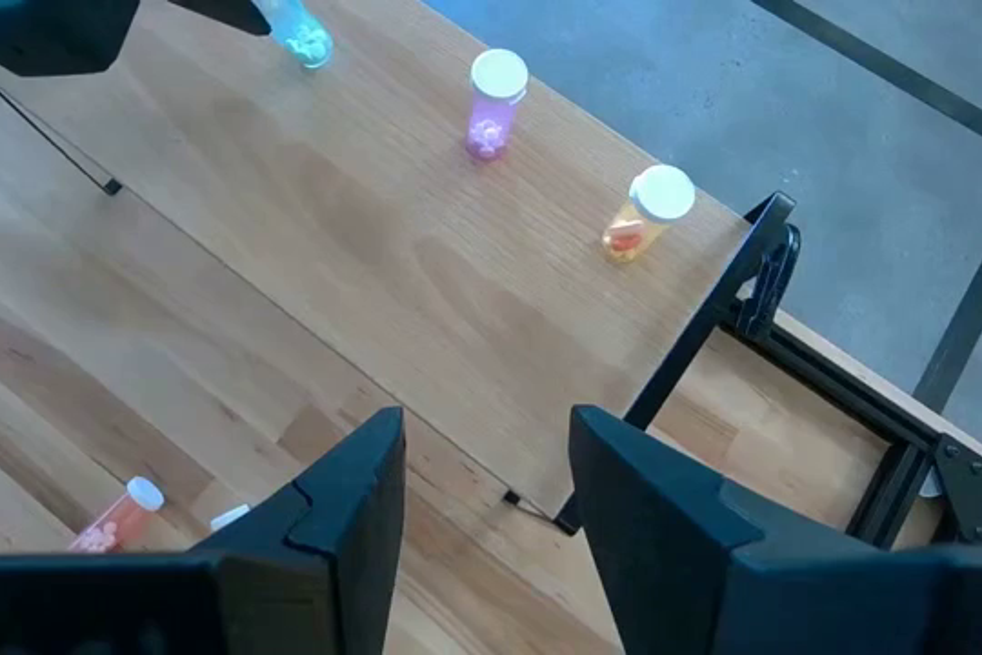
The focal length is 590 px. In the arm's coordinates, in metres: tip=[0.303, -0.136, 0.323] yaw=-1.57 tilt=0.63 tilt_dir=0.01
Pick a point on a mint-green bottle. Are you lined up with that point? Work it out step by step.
Mint-green bottle: at (299, 37)
Where the gripper would land if it went straight down: (460, 476)
Error right in the picture ≈ -0.092 m
Error up in the picture ≈ 0.231 m
Picture right, in the arm's axes = (cos(yaw), sin(yaw)) = (cos(-1.57), sin(-1.57)) = (0.001, -1.000)
Picture up, in the arm's axes = (-sin(yaw), cos(yaw)) = (1.000, 0.001)
Move = error right × picture right + error up × picture up = -0.092 × (0.001, -1.000) + 0.231 × (1.000, 0.001) = (0.231, 0.092) m
Target = tip + move = (0.303, -0.136) + (0.231, 0.092) = (0.534, -0.044) m
Length of the move = √(0.231² + 0.092²) = 0.249 m
Lined up (within 0.02 m)? 0.249 ≥ 0.02, so no
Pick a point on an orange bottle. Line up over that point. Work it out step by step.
Orange bottle: at (648, 210)
Where the gripper would land if it went straight down: (460, 476)
Error right in the picture ≈ 0.079 m
Error up in the picture ≈ 0.109 m
Picture right, in the arm's axes = (cos(yaw), sin(yaw)) = (cos(-1.57), sin(-1.57)) = (0.001, -1.000)
Picture up, in the arm's axes = (-sin(yaw), cos(yaw)) = (1.000, 0.001)
Move = error right × picture right + error up × picture up = 0.079 × (0.001, -1.000) + 0.109 × (1.000, 0.001) = (0.109, -0.079) m
Target = tip + move = (0.303, -0.136) + (0.109, -0.079) = (0.412, -0.215) m
Length of the move = √(0.109² + (-0.079)²) = 0.135 m
Lined up to begin with (within 0.02 m)? 0.135 ≥ 0.02, so no
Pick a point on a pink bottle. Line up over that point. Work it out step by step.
Pink bottle: at (493, 100)
Where the gripper would land if it went straight down: (460, 476)
Error right in the picture ≈ 0.012 m
Error up in the picture ≈ 0.165 m
Picture right, in the arm's axes = (cos(yaw), sin(yaw)) = (cos(-1.57), sin(-1.57)) = (0.001, -1.000)
Picture up, in the arm's axes = (-sin(yaw), cos(yaw)) = (1.000, 0.001)
Move = error right × picture right + error up × picture up = 0.012 × (0.001, -1.000) + 0.165 × (1.000, 0.001) = (0.165, -0.012) m
Target = tip + move = (0.303, -0.136) + (0.165, -0.012) = (0.468, -0.148) m
Length of the move = √(0.165² + (-0.012)²) = 0.165 m
Lined up to begin with (within 0.02 m)? 0.165 ≥ 0.02, so no
